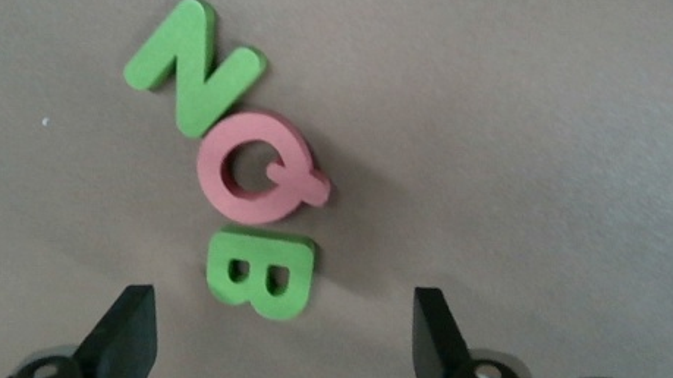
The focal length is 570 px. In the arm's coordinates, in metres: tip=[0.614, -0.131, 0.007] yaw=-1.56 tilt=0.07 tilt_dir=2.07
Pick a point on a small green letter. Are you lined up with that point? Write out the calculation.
Small green letter: at (244, 255)
Where the gripper would land: (285, 320)
Offset right in the image ≈ -0.012 m
Offset up in the image ≈ 0.020 m
Image right, in the arm's axes = (cos(yaw), sin(yaw)) = (cos(-1.56), sin(-1.56)) = (0.011, -1.000)
Image up, in the arm's axes = (-sin(yaw), cos(yaw)) = (1.000, 0.011)
Move = offset right * image right + offset up * image up = -0.012 * (0.011, -1.000) + 0.020 * (1.000, 0.011) = (0.020, 0.012) m
New position = tip + move = (0.614, -0.131) + (0.020, 0.012) = (0.634, -0.119) m
Distance to move = sqrt(0.020^2 + 0.012^2) = 0.023 m
Lined up (within 0.02 m)? 0.023 >= 0.02, so no
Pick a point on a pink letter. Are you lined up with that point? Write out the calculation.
Pink letter: at (299, 182)
Where the gripper would land: (285, 320)
Offset right in the image ≈ 0.005 m
Offset up in the image ≈ 0.042 m
Image right, in the arm's axes = (cos(yaw), sin(yaw)) = (cos(-1.56), sin(-1.56)) = (0.011, -1.000)
Image up, in the arm's axes = (-sin(yaw), cos(yaw)) = (1.000, 0.011)
Move = offset right * image right + offset up * image up = 0.005 * (0.011, -1.000) + 0.042 * (1.000, 0.011) = (0.042, -0.005) m
New position = tip + move = (0.614, -0.131) + (0.042, -0.005) = (0.656, -0.136) m
Distance to move = sqrt(0.042^2 + (-0.005)^2) = 0.042 m
Lined up (within 0.02 m)? 0.042 >= 0.02, so no
